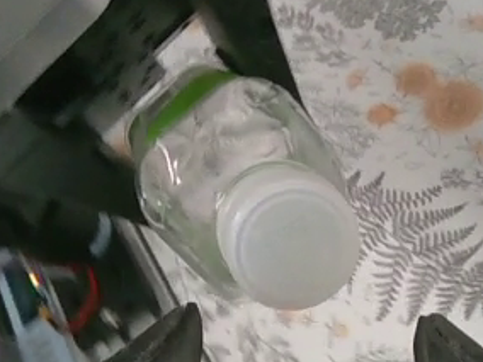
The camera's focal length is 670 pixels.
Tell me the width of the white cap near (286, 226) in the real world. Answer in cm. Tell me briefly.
The white cap near (286, 226): about 3.2 centimeters.
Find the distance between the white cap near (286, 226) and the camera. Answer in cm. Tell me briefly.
Depth: 15.4 centimeters.
